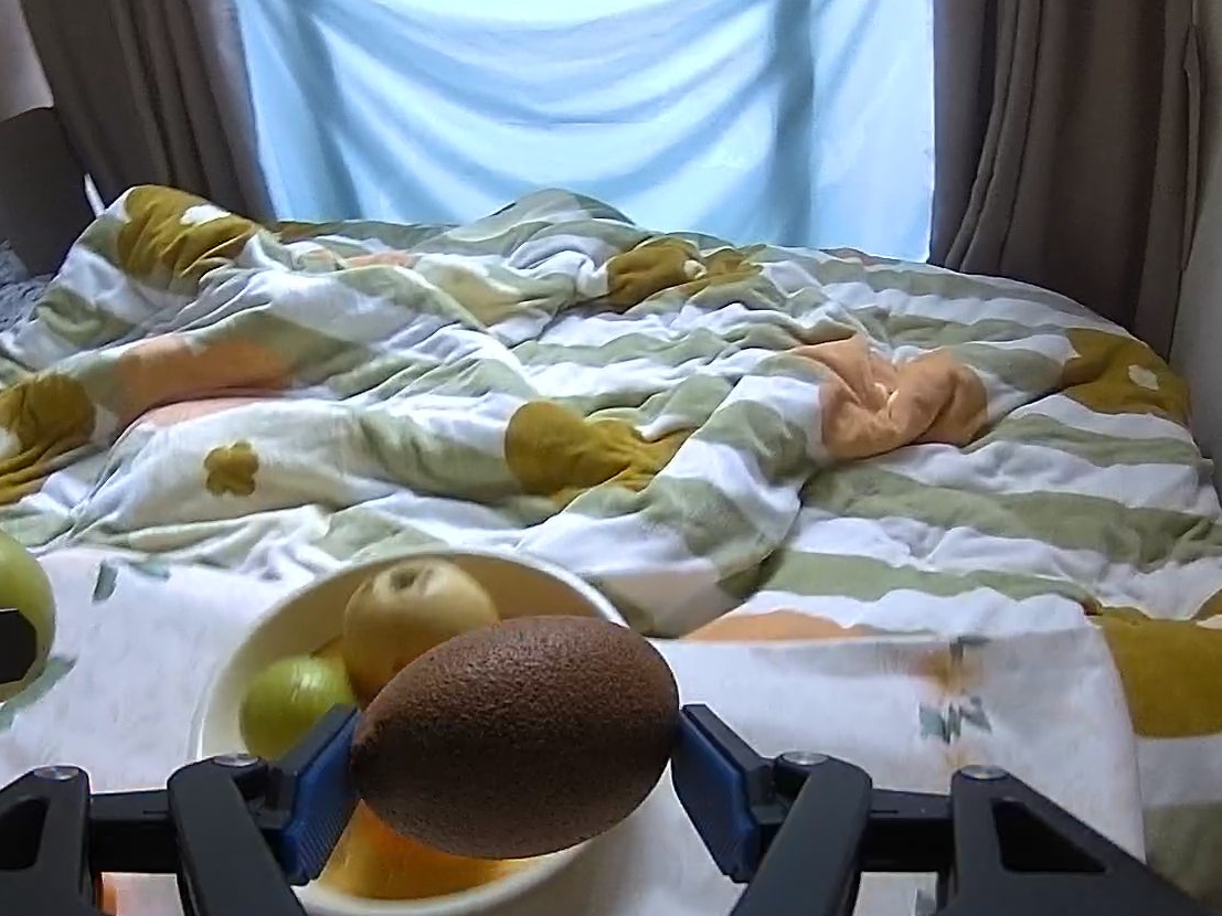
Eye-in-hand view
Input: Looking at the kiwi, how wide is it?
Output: The kiwi: about 0.048 metres.
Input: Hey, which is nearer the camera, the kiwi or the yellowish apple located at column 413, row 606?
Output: The kiwi is in front.
